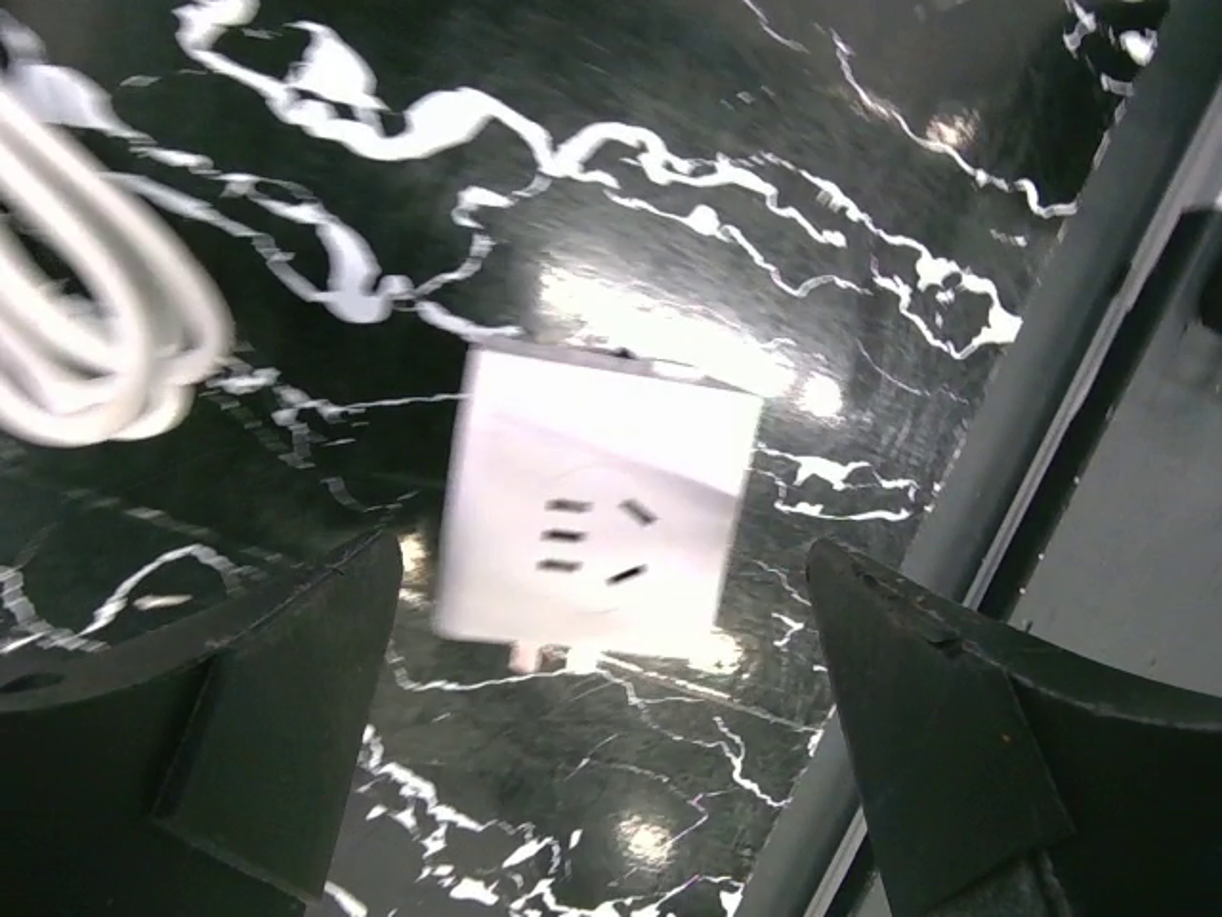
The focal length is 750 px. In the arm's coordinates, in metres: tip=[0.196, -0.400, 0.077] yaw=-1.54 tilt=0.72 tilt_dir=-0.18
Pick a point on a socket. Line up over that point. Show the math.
Socket: at (600, 467)
Going straight down, the gripper lands at: (601, 557)
Gap right in the picture ≈ 0.000 m
Gap up in the picture ≈ 0.019 m
Picture right, in the arm's axes = (cos(yaw), sin(yaw)) = (cos(-1.54), sin(-1.54)) = (0.031, -1.000)
Picture up, in the arm's axes = (-sin(yaw), cos(yaw)) = (1.000, 0.031)
Move = gap right × picture right + gap up × picture up = 0.000 × (0.031, -1.000) + 0.019 × (1.000, 0.031) = (0.019, 0.001) m
Goal = tip + move = (0.196, -0.400) + (0.019, 0.001) = (0.215, -0.399) m
Distance to move = √(0.019² + 0.001²) = 0.019 m
Already lined up (within 0.02 m)? 0.019 < 0.02, so yes
